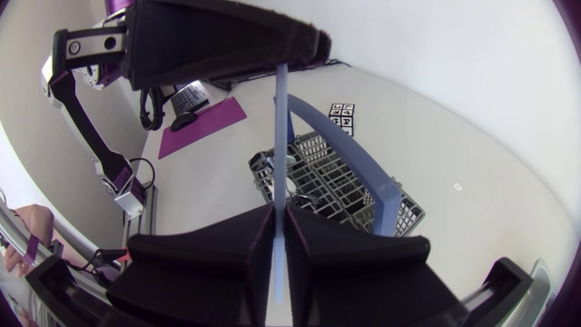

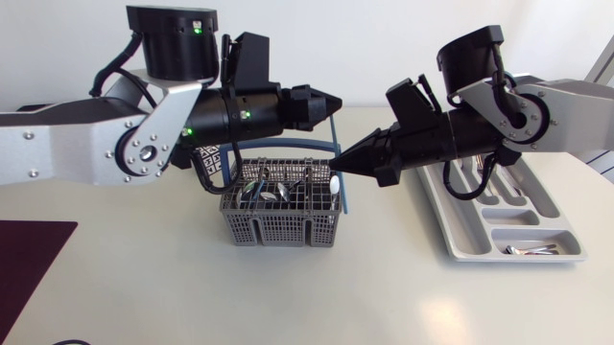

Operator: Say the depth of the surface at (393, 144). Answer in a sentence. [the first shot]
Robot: Along the camera's viewing axis, the surface at (393, 144) is 44 cm out.
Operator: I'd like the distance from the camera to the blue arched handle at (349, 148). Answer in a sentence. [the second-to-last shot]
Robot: The estimated depth of the blue arched handle at (349, 148) from the camera is 15 cm.
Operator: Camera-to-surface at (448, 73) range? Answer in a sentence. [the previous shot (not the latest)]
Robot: The range from the camera to the surface at (448, 73) is 44 cm.
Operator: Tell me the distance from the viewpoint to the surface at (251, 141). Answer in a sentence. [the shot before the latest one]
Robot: From the lens, the surface at (251, 141) is about 58 cm away.
